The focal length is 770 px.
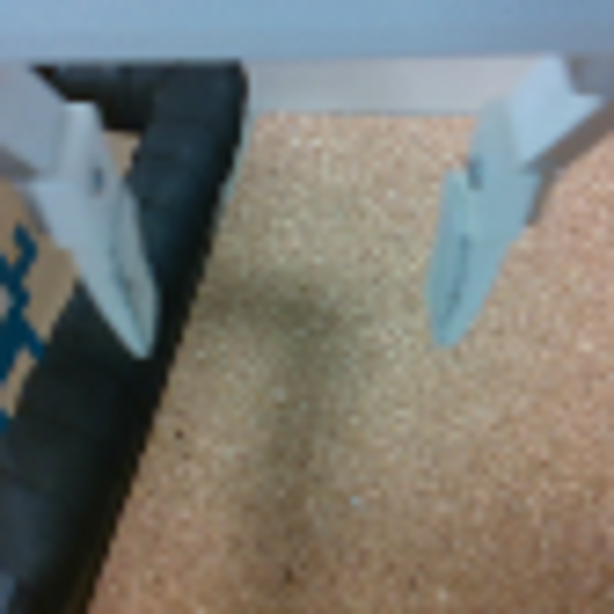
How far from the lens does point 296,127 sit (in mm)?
458

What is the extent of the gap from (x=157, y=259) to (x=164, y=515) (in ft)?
0.485

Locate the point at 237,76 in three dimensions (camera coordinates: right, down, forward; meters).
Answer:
(-0.026, -0.078, 0.261)

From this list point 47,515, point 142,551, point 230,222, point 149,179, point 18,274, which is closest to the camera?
point 47,515

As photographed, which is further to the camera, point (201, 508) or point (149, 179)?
point (201, 508)

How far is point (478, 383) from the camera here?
34.2 centimetres

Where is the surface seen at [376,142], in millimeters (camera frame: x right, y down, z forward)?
(36, -95, 442)

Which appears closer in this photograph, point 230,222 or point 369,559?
point 369,559

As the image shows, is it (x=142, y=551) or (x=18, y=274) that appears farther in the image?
(x=142, y=551)

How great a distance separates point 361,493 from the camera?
0.318 metres

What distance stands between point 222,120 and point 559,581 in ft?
0.677

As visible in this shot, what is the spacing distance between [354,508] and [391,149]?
21.3 centimetres

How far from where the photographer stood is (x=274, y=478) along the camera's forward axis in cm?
32.7

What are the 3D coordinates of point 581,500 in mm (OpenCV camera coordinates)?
(105, 76, 306)

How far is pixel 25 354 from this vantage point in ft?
0.919

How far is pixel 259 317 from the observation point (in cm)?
37.8

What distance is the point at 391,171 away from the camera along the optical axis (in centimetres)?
42.7

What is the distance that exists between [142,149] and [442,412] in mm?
174

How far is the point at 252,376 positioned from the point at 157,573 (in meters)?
0.095

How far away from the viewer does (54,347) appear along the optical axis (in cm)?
19.8

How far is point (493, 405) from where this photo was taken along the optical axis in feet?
1.098

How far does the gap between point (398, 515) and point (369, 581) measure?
0.029 meters

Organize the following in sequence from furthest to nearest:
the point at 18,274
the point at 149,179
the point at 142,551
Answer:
the point at 142,551, the point at 18,274, the point at 149,179
